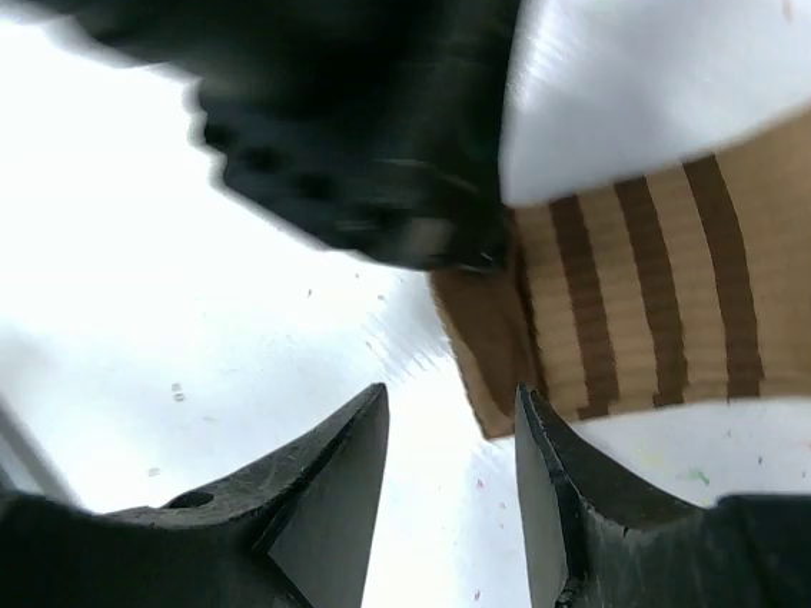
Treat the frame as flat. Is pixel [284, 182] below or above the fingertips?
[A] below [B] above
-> [B]
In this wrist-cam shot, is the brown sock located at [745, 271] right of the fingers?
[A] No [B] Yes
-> [B]
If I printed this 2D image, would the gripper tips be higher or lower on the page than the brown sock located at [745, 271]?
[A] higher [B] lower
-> [B]
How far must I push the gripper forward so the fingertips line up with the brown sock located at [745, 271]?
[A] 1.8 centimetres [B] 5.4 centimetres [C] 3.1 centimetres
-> [B]
